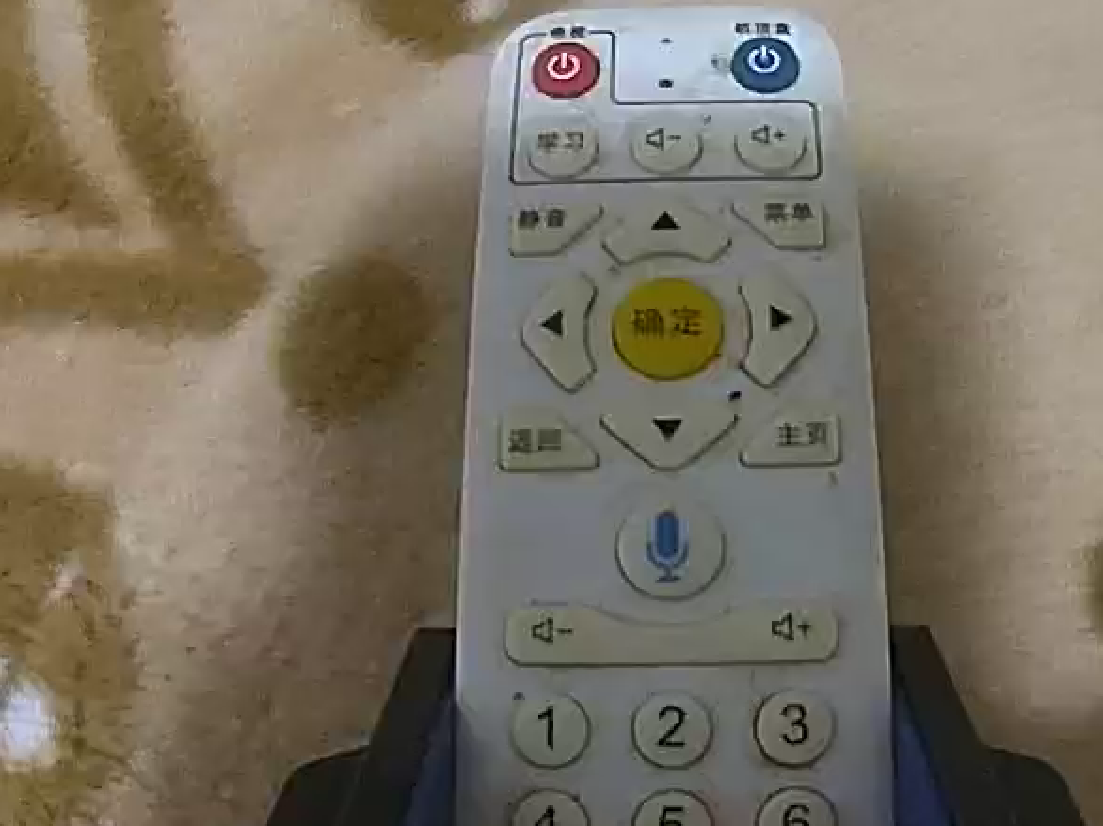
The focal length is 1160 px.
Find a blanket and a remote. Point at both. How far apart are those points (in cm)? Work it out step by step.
Blanket: pixel (1068, 190), depth ≈ 16.4 cm
Remote: pixel (672, 642), depth ≈ 10.7 cm
Gap across the image ≈ 7.8 cm
Depth gap = 16.4 - 10.7 = 5.7 cm
Total distance = sqrt(gap across the image^2 + depth gap^2) = sqrt(7.8^2 + 5.7^2) = 9.7 cm
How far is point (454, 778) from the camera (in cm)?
10.4
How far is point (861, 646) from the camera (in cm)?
10.6
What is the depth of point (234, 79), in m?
0.183
